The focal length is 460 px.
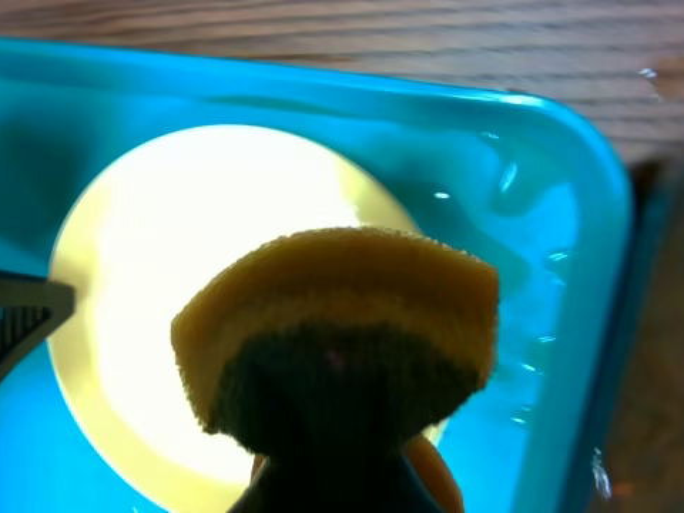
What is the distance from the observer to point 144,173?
196 millimetres

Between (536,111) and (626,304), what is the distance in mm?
79

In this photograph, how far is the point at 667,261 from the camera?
0.595ft

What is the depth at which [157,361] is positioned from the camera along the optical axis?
217 mm

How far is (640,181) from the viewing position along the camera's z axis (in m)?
0.183

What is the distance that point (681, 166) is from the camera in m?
0.174

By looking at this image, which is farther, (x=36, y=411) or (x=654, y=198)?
(x=36, y=411)

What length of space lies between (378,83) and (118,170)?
4.50 inches

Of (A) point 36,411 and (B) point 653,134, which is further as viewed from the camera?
(A) point 36,411

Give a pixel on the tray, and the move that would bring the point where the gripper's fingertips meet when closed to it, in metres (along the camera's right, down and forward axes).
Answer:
(553,285), offset (0.088, -0.023, 0.095)

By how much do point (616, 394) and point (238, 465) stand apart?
164 millimetres

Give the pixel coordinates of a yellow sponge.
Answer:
(339, 321)

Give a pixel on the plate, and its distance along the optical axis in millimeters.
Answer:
(140, 244), 209 millimeters

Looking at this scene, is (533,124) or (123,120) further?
(123,120)

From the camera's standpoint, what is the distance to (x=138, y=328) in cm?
21.7

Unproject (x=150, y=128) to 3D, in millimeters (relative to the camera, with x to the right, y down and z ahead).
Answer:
(-87, -58, 208)

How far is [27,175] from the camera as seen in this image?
0.222 m

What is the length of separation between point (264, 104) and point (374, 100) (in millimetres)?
47

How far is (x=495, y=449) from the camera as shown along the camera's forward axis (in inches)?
8.10

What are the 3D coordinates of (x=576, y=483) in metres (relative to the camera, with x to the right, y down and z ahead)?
(0.092, 0.090, 0.182)
